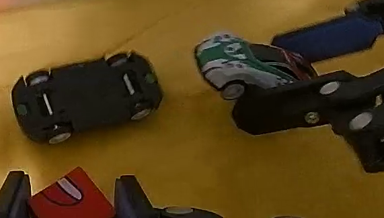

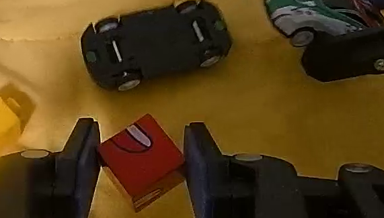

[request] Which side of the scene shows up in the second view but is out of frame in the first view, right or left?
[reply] left
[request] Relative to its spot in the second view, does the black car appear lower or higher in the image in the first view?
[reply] lower
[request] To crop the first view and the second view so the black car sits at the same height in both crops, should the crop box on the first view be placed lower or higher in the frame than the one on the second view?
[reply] lower
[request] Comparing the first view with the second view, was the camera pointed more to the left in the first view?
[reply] no
